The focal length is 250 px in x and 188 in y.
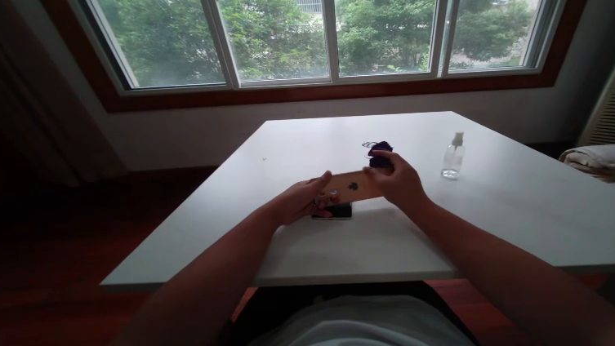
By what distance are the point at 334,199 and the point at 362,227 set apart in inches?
3.26

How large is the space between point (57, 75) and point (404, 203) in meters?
2.52

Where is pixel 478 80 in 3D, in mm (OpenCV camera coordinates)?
(1311, -928, 1712)

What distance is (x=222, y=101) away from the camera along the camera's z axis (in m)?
1.90

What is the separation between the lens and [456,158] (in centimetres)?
55.2

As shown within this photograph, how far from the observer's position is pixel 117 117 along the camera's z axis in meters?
2.11

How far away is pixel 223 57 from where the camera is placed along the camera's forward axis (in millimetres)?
1620

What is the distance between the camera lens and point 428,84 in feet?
5.71

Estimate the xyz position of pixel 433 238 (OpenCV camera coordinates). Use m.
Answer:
(0.183, 0.125, 0.368)

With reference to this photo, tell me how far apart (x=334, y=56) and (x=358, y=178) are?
4.892 feet

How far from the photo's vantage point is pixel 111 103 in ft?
6.42

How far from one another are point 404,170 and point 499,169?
342 millimetres

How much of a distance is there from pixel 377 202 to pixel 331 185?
4.37 inches

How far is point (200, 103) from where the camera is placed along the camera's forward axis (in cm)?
193.9

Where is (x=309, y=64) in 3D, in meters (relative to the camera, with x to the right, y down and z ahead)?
(0.064, -4.402, 7.339)

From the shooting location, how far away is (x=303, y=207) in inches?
19.04

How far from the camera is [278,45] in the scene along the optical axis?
7545mm
